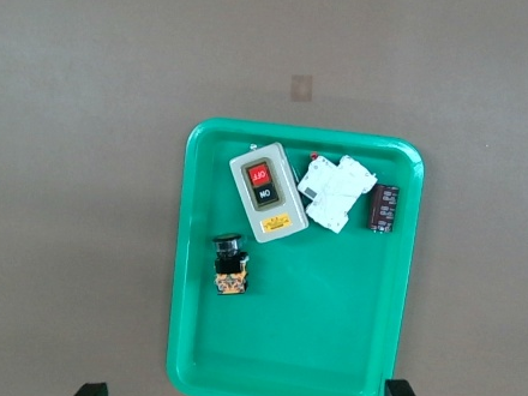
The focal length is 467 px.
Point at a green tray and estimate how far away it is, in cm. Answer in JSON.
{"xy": [286, 341], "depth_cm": 56.2}
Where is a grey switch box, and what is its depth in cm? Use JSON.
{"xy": [265, 195], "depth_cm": 49.2}
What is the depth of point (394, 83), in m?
0.511
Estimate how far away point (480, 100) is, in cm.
50.2
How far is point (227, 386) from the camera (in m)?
0.562
